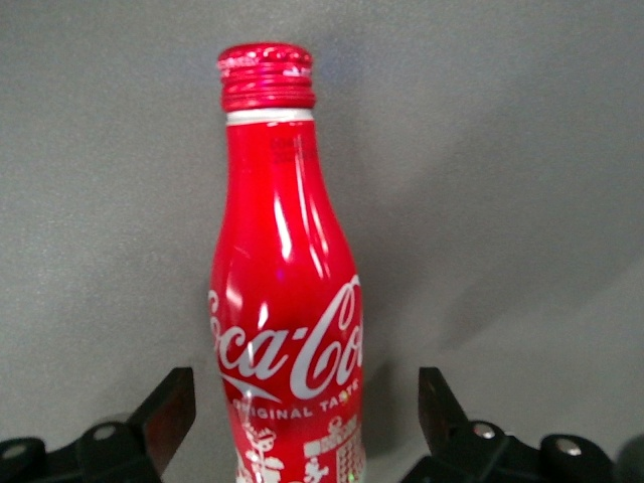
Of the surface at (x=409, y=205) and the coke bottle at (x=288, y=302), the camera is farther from the surface at (x=409, y=205).
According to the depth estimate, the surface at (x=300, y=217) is 10.9 cm from the camera.
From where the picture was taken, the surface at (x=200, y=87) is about 13.8 cm away.
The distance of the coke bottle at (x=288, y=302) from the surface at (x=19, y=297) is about 11.8 cm.
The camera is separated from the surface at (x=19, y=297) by 15.0 cm.
